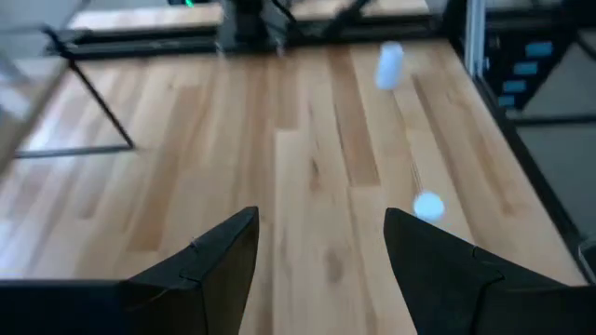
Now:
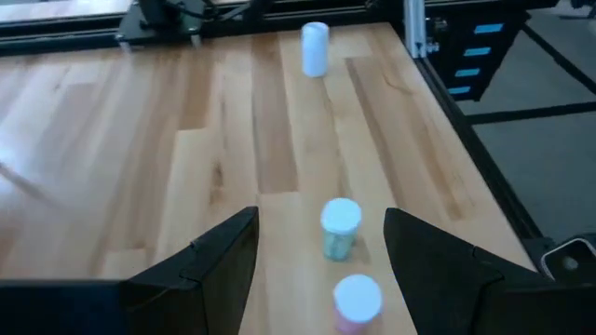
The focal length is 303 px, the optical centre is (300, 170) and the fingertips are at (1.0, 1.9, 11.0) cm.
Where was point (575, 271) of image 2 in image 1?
out of view
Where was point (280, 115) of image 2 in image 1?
[359, 122]
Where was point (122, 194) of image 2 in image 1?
[240, 180]
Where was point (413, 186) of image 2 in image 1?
[473, 188]
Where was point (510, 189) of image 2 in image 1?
[553, 192]
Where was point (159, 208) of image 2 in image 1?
[272, 193]
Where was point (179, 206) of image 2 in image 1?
[287, 192]
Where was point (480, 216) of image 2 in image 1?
[528, 215]
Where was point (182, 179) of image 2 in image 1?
[286, 170]
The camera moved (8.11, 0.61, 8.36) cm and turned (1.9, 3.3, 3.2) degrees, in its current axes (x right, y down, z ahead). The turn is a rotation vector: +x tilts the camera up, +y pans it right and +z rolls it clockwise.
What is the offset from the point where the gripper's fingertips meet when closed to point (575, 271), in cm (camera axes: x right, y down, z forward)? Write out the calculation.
In image 1: out of view, so can't triangulate
Depth by eye ≈ 20.7 cm
Right of the camera ≈ 19.1 cm
Down from the camera ≈ 7.0 cm
From the fingertips = (right, down, depth) - fingertips = (19.1, 7.0, 20.7) - (1.0, 1.9, 11.0) = (18.1, 5.1, 9.7) cm
Between the fingers? no
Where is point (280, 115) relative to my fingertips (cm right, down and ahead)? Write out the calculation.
In image 1: (359, 122)
Lens distortion: small
Corrected for the turn = (359, 122) rotated by (-1.9, -3.3, -3.2) degrees = (338, 130)
Parallax in x = 338 - 280 = 58 px
Pixels from centre = 338 - 300 = 38 px
Depth = (focal length × move right - pixels from centre × move ahead) / parallax = (303 × 8.11 - 38 × 8.36) / 58 = (2457.33 - 317.68) / 58 = 2139.65 / 58 = 36.9 cm
Right of the camera = (x - centre x) × depth / focal length = (280 - 300) × 36.9 / 303 = -2.4 cm
Down from the camera = (y - centre y) × depth / focal length = (115 - 170) × 36.9 / 303 = -6.7 cm
From the fingertips = (right, down, depth) - fingertips = (-2.4, -6.7, 36.9) - (1.0, 1.9, 11.0) = (-3.4, -8.6, 25.9) cm
Between the fingers? no
